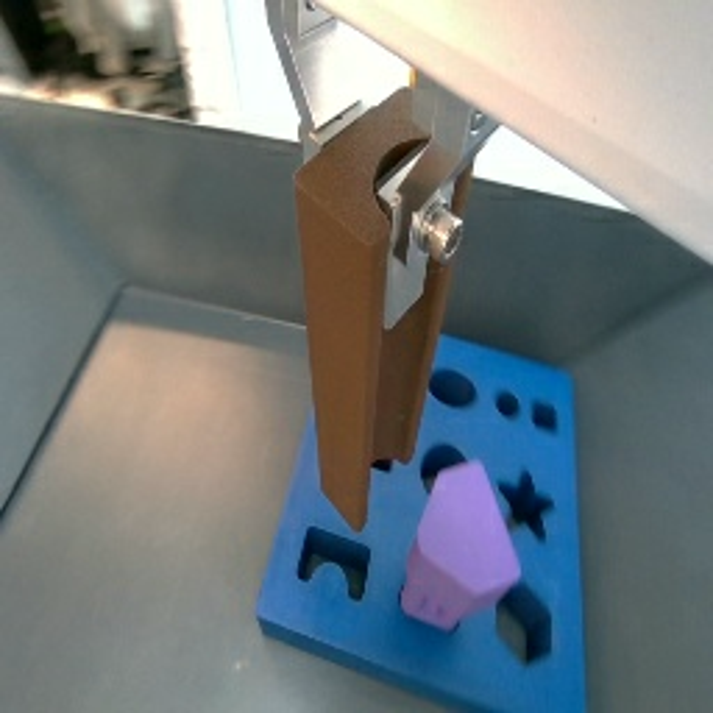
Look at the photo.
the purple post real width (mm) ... 56
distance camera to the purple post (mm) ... 229
